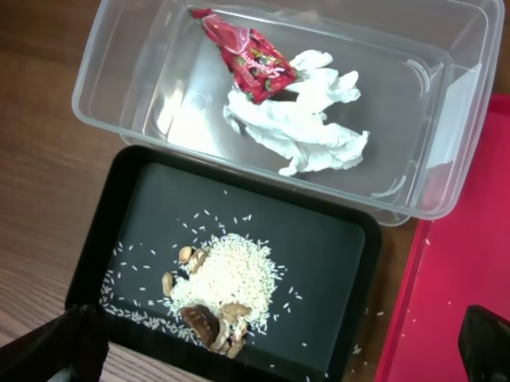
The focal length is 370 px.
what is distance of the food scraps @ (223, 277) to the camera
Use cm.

37.3 cm

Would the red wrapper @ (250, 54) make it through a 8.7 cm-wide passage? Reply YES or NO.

YES

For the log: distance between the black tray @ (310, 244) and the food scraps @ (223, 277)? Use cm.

9.4 cm

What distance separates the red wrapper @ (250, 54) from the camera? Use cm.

37.5 cm

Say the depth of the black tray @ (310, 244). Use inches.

14.7 in

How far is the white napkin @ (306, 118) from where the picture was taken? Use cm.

34.4 cm

